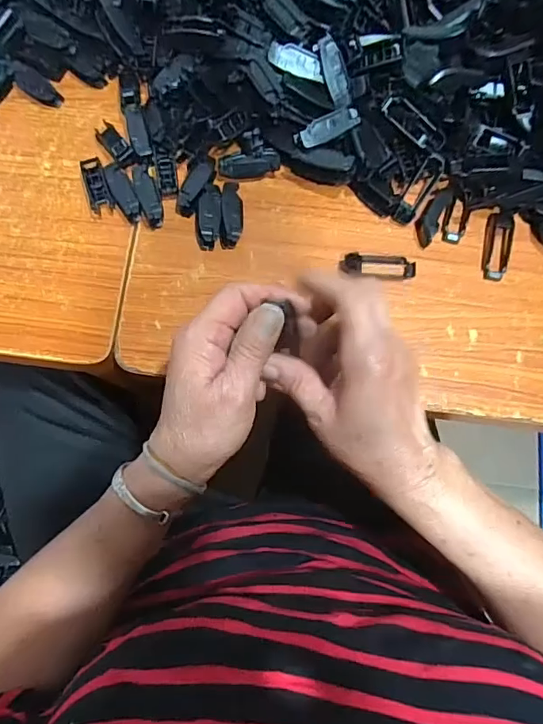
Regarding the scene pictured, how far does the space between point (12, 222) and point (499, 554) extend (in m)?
0.438

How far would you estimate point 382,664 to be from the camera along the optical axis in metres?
0.217

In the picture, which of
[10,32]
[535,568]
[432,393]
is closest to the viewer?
[535,568]

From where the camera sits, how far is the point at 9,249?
1.284 ft

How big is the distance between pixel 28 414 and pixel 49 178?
0.238 meters

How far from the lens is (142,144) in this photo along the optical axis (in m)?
0.402

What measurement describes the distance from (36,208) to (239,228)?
17.5 cm

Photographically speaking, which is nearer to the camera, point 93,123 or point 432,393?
point 432,393

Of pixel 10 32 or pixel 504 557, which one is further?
pixel 10 32

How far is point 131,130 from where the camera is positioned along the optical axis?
406 millimetres

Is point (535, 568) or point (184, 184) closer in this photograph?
point (535, 568)

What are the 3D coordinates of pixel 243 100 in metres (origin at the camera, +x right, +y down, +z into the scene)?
(-0.025, -0.208, 0.407)

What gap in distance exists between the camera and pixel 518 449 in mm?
979

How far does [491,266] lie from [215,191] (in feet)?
0.746

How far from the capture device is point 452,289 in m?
0.400

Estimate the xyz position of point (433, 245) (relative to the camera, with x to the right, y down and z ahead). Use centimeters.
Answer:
(12.8, -9.1, 40.8)

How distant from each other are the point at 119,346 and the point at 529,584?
1.053 ft

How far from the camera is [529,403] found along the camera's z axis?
0.375m

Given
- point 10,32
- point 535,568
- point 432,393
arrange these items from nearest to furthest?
point 535,568 → point 432,393 → point 10,32

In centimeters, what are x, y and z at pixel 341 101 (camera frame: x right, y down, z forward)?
(5.2, -20.0, 39.8)

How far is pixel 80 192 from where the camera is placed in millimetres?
409

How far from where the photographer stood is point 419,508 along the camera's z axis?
0.286 m

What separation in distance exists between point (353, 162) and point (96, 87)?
0.240m
